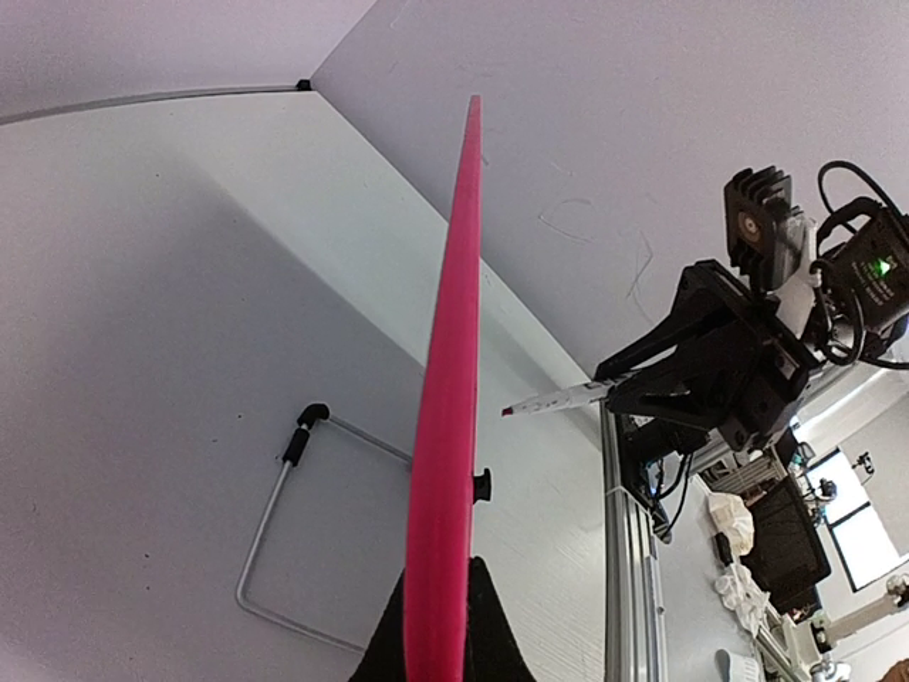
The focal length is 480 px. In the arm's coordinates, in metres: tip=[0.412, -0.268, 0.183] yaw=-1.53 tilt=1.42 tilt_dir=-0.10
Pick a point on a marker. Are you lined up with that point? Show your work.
Marker: pixel (591, 391)
Spot straight below the gripper: (196, 665)
Offset right in the image: about 0.096 m
Offset up in the image: about 0.122 m
Image right, in the arm's axes = (cos(yaw), sin(yaw)) = (cos(-1.53), sin(-1.53)) = (0.041, -0.999)
Image up, in the arm's axes = (-sin(yaw), cos(yaw)) = (0.999, 0.041)
Move = offset right * image right + offset up * image up = 0.096 * (0.041, -0.999) + 0.122 * (0.999, 0.041) = (0.126, -0.091) m
Goal = tip + move = (0.412, -0.268) + (0.126, -0.091) = (0.538, -0.359) m
Distance to move = sqrt(0.126^2 + (-0.091)^2) = 0.155 m
Lined up (within 0.02 m)? 0.155 >= 0.02, so no
